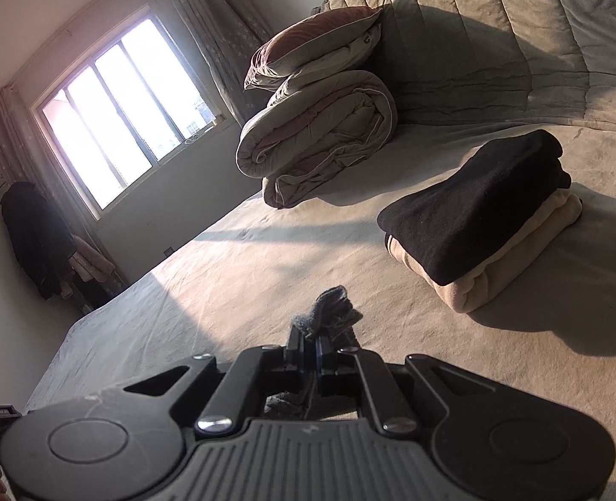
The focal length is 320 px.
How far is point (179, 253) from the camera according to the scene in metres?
1.32

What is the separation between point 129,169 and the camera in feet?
7.48

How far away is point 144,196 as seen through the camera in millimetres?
2256

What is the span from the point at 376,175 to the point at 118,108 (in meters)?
2.42

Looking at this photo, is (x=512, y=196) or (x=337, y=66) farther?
(x=337, y=66)

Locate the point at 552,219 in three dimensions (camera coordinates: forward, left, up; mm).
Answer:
(237, -237, 31)

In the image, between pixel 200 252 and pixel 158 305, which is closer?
pixel 158 305

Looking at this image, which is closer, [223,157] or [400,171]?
[400,171]

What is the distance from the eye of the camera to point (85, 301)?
2151mm

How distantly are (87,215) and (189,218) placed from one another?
36.04 inches

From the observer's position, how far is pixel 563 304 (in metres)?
0.19

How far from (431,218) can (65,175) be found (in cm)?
280.6

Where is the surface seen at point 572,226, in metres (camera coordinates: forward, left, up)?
(0.240, -0.272, 0.027)

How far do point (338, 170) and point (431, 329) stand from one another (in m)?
0.68

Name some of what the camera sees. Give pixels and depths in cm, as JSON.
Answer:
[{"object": "rolled pink-grey duvet", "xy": [319, 140], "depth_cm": 87.5}, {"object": "dark grey garment", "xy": [332, 308], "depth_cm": 12.6}, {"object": "padded headboard", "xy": [518, 38], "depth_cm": 38.1}, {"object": "black garment", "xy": [480, 204], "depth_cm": 21.8}]

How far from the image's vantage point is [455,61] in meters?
0.59

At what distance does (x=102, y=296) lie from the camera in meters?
2.23

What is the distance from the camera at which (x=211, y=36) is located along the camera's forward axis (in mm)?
1828
